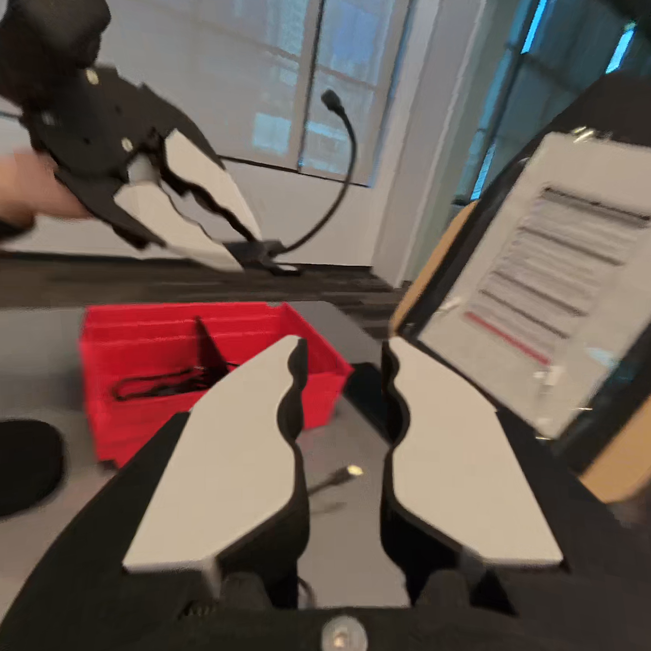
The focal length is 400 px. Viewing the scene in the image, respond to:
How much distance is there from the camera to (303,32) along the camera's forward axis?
9.513ft

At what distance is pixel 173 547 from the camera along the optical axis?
2.50 inches

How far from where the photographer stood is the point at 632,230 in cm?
37.3

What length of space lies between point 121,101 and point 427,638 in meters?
0.333

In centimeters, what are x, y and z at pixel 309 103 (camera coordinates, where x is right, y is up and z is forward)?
(-9.9, 159.2, 311.3)

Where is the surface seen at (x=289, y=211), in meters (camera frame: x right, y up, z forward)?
(-0.269, 0.878, 3.318)

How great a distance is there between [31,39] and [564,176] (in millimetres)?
461

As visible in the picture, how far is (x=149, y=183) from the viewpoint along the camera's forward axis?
29.1cm

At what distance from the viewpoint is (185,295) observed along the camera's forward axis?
8.552 ft

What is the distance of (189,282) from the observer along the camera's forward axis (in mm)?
2780

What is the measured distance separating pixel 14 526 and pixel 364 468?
360 mm

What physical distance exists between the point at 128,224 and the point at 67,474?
11.57 inches

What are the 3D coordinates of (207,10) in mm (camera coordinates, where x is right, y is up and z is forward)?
(-677, 1814, 2586)

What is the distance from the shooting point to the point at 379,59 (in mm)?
3225

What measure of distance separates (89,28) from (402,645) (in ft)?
0.883

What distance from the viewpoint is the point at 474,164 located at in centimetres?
421.3

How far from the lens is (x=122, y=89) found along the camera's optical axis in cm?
28.5

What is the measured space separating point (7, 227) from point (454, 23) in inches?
144.34
